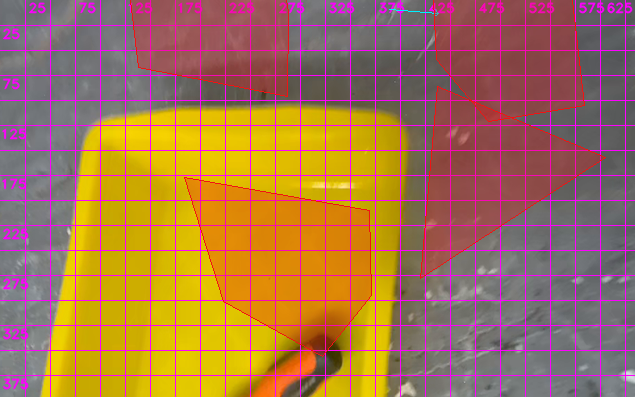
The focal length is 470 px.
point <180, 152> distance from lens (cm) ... 27.5
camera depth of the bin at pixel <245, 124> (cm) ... 24.6
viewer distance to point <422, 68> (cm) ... 30.7
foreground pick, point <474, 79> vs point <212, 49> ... point <474, 79>
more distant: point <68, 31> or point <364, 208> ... point <68, 31>
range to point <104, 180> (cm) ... 26.5
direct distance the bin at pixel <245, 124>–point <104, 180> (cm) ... 8.9
